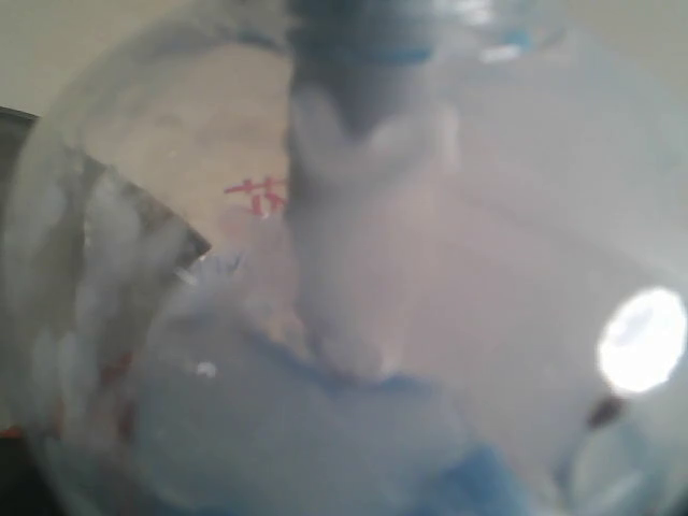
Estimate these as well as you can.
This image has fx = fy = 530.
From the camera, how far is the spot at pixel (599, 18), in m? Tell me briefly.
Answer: 0.382 m.
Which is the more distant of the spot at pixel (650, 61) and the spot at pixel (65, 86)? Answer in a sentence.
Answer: The spot at pixel (650, 61) is deeper.
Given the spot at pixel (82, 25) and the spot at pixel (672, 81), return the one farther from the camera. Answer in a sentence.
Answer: The spot at pixel (672, 81) is further away.
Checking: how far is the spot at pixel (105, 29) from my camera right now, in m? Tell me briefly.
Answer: 0.344 m, roughly.
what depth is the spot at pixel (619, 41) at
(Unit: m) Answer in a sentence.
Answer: It's about 0.389 m away.
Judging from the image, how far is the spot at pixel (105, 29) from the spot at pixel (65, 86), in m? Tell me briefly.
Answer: 0.068 m
